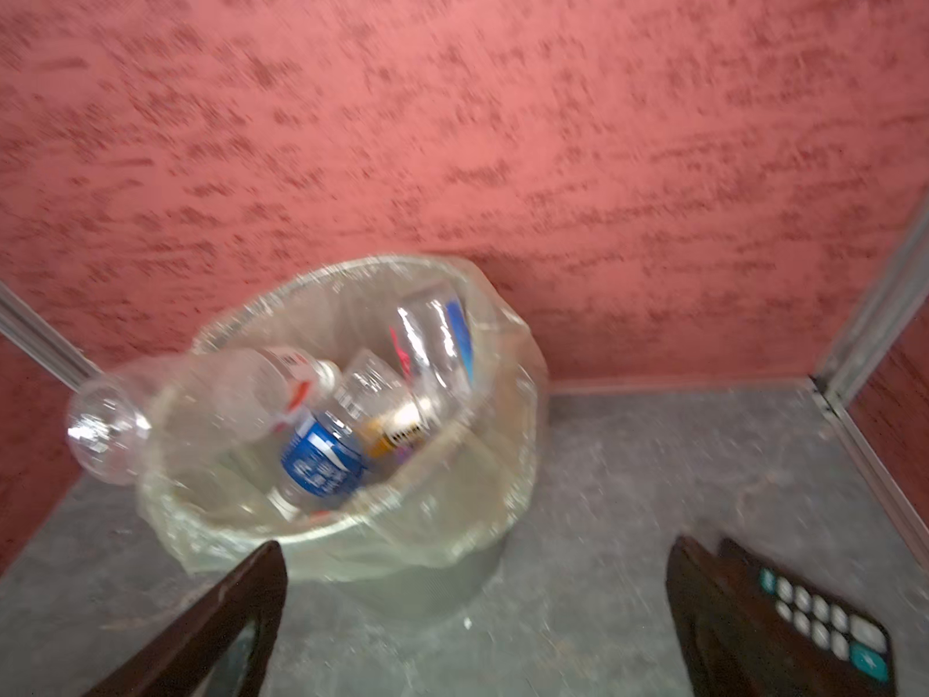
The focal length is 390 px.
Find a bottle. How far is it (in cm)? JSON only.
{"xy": [208, 402], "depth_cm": 32.0}
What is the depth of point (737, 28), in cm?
31.5
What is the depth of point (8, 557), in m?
0.591
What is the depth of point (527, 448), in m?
0.254
